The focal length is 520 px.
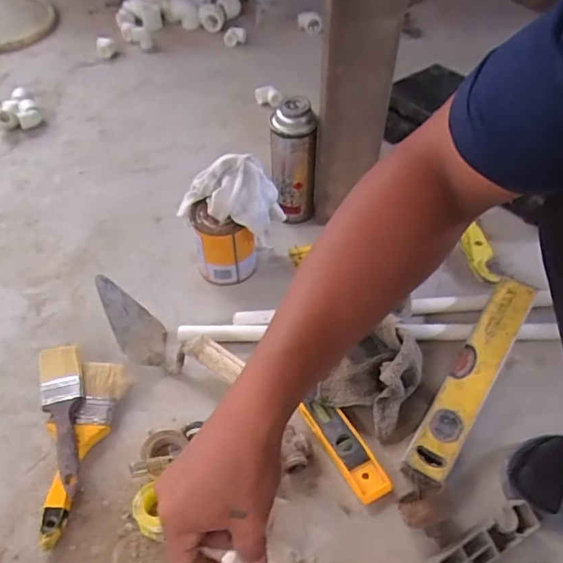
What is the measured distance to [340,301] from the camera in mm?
365

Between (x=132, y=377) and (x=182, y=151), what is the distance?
0.51m

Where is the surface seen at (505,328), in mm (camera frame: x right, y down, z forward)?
(273, 59, 638)

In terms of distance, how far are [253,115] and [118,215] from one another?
36.3 centimetres

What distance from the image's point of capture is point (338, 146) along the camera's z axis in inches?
28.56

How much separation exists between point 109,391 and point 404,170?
0.43m

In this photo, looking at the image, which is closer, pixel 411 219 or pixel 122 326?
pixel 411 219

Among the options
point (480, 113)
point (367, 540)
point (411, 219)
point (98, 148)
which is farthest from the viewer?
point (98, 148)

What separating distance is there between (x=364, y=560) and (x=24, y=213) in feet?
2.52

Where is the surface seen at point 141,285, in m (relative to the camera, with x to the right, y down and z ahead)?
(-0.208, 0.007, 0.767)

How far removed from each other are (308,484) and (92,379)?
29.0 cm

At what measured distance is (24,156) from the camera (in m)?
1.03

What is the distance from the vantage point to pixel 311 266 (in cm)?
37.6

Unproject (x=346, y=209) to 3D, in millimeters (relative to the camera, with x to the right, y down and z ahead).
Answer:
(47, -51, 387)

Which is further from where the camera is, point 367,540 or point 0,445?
point 0,445

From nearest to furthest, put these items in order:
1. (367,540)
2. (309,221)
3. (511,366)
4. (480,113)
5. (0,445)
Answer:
(480,113)
(367,540)
(0,445)
(511,366)
(309,221)

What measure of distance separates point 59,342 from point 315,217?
1.390 feet

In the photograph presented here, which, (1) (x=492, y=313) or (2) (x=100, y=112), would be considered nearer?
(1) (x=492, y=313)

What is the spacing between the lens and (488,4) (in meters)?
1.38

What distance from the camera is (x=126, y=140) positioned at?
1063mm

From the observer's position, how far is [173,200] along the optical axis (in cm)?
88.3

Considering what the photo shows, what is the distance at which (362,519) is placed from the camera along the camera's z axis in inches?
20.60

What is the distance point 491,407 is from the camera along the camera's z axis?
24.01 inches
